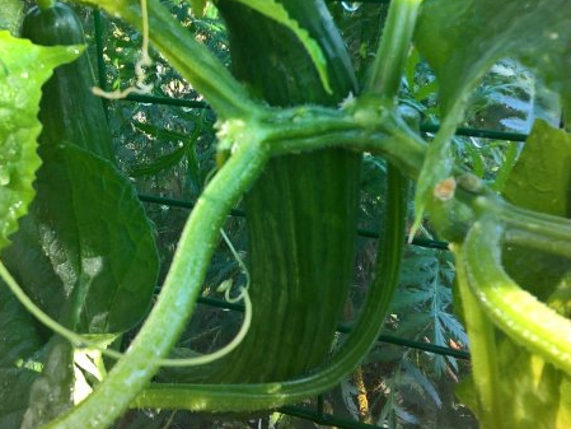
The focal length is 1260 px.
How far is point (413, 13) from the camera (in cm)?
48.7
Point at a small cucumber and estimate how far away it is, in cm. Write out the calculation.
Pixel: (68, 85)
Opposite edges: (46, 8), (87, 149)
Apparent span = √((87 - 46)² + (149 - 8)²) = 147 px
True span ≈ 6.3 cm
Distance from the camera = focal length × true span / apparent span = 1260 × 6.3 / 147 = 54.0 cm
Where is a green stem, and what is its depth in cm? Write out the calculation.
Pixel: (335, 362)
Opposite edges: (134, 405), (403, 247)
Apparent span = √((403 - 134)² + (405 - 247)²) = 312 px
True span ≈ 12.9 cm
Distance from the camera = focal length × true span / apparent span = 1260 × 12.9 / 312 = 52.1 cm
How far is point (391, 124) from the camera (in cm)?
48.3
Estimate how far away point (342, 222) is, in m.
0.514
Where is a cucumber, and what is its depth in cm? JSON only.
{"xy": [290, 183], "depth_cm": 50.7}
